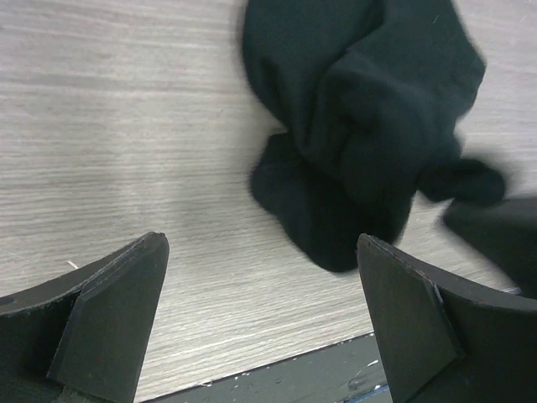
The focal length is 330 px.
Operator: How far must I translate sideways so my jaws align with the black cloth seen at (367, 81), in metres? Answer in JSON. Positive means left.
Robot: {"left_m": -0.08}
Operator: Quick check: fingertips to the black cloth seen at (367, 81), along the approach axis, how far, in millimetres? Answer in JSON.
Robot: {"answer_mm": 151}
